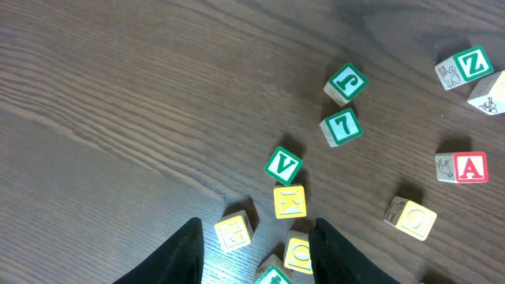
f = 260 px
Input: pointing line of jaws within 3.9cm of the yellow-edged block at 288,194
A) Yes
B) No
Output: B
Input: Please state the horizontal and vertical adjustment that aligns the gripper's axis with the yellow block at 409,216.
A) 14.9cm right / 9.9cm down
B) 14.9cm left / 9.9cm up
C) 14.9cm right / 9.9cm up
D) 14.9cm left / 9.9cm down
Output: A
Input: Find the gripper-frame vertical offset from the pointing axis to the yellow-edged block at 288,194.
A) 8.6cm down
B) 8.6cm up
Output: A
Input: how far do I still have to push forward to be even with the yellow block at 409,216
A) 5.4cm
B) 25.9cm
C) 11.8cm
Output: C
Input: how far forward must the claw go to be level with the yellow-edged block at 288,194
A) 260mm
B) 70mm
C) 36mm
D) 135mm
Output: D
